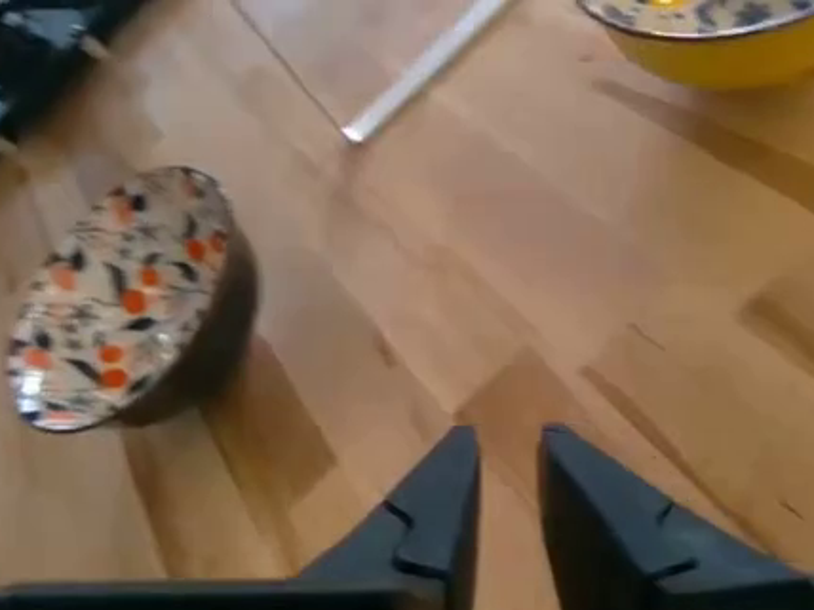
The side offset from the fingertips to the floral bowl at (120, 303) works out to 17.2 cm left.
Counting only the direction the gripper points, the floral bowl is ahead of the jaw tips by 18.8 cm.
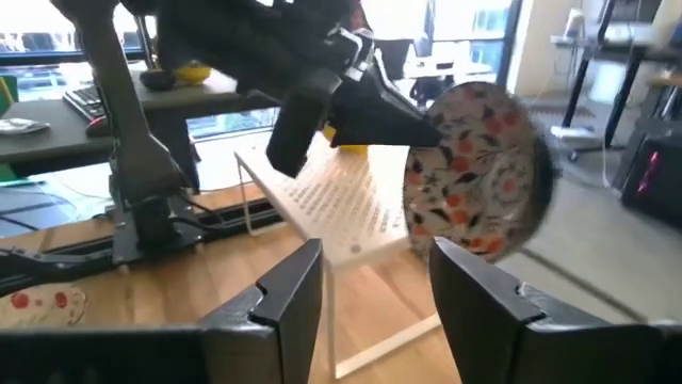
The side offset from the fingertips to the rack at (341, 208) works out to 1.8 cm left.
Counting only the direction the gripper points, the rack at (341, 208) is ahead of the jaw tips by 24.6 cm.
